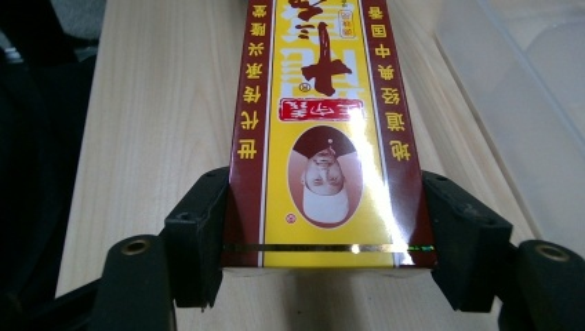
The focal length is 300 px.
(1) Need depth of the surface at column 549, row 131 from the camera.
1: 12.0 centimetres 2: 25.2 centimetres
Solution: 1
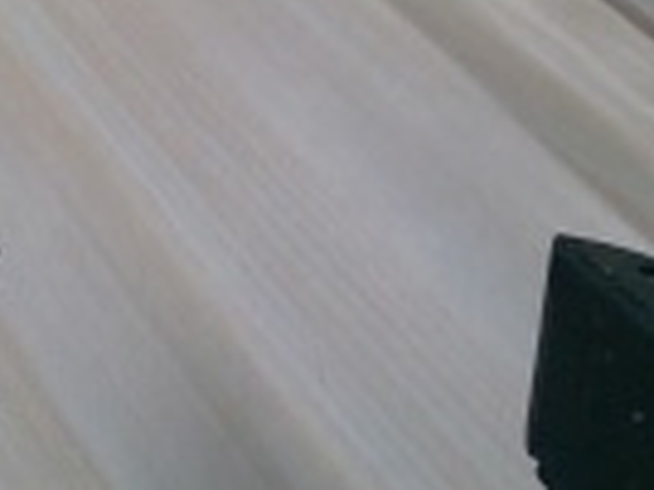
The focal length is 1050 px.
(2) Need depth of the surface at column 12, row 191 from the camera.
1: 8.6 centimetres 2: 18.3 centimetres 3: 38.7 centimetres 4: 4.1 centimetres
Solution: 2
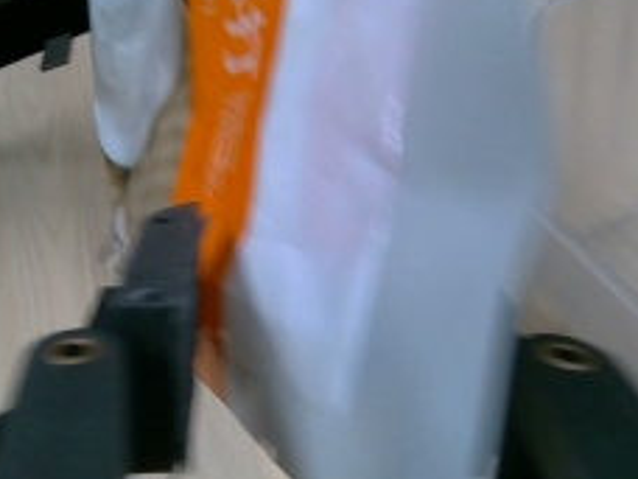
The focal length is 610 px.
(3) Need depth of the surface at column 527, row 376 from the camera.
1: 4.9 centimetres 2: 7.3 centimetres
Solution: 2
